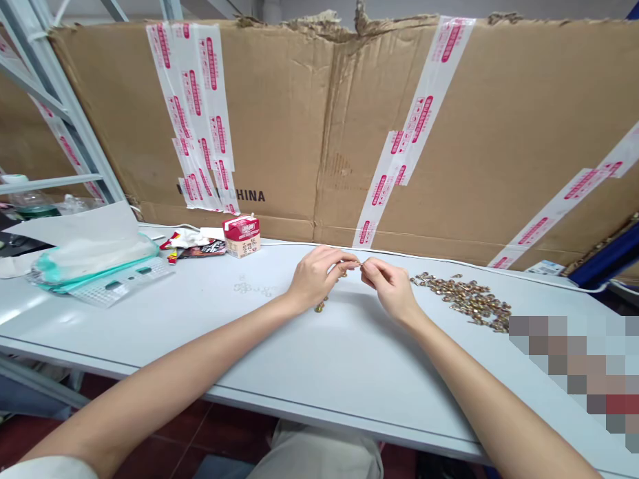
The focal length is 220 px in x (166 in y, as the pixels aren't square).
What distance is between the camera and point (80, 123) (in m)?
0.409

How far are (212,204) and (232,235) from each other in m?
0.170

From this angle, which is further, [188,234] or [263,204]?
[263,204]

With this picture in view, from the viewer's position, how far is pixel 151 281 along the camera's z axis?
1.187ft

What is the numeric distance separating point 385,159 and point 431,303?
35.5 centimetres

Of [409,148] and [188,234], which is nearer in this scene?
[409,148]

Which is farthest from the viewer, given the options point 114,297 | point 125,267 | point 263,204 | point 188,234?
point 263,204

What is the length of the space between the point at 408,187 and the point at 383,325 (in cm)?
33.1

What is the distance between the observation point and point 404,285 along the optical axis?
0.900 feet

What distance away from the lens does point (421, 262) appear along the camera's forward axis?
1.649 feet

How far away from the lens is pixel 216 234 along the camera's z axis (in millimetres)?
510

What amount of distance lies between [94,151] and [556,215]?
980 millimetres

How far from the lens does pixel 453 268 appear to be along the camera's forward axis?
0.493 meters

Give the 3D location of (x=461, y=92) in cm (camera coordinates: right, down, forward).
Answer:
(21.2, -29.2, 32.9)

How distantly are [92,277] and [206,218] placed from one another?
28.0 centimetres

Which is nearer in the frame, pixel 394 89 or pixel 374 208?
pixel 394 89

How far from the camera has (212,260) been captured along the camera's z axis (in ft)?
1.440

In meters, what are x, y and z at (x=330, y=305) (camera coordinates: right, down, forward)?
(0.016, 0.143, 0.356)

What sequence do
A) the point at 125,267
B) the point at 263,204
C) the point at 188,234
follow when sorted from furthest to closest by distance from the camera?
the point at 263,204 > the point at 188,234 > the point at 125,267

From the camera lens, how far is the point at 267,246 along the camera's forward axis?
50.7 centimetres

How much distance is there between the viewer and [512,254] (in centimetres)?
51.3

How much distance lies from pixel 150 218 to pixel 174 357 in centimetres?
54.3

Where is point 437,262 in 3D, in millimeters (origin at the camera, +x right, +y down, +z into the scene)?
(267, 69, 510)
